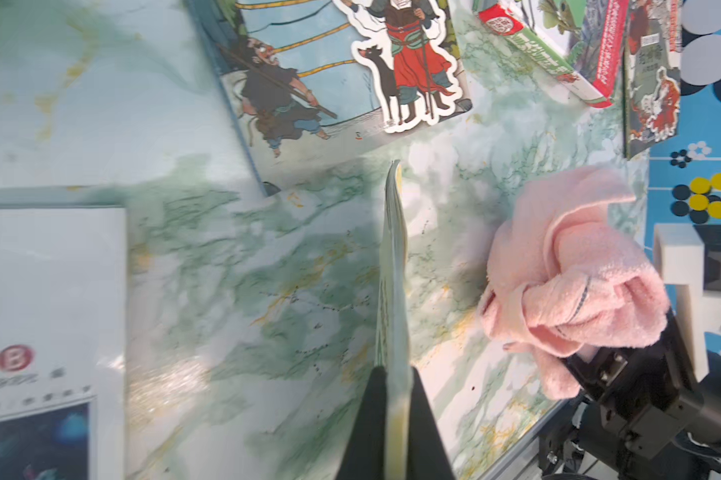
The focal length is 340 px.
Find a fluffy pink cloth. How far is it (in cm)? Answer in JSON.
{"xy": [576, 291], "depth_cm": 21.5}
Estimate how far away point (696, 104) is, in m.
0.60
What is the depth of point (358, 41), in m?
0.23
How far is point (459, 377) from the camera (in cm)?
33.5
